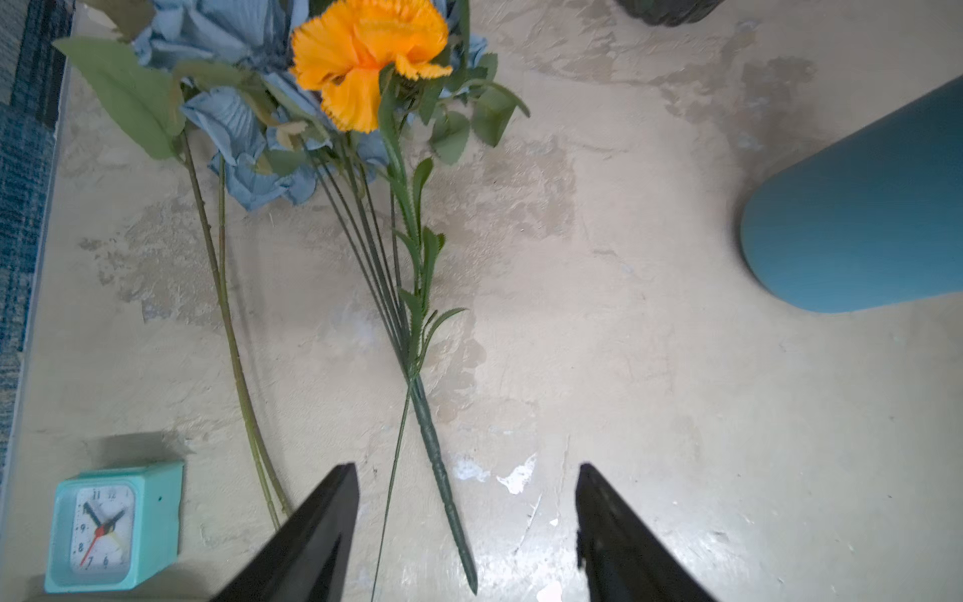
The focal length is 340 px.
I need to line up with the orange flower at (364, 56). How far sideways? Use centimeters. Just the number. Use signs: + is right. -4.1
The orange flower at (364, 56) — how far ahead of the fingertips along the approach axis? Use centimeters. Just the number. 11.6
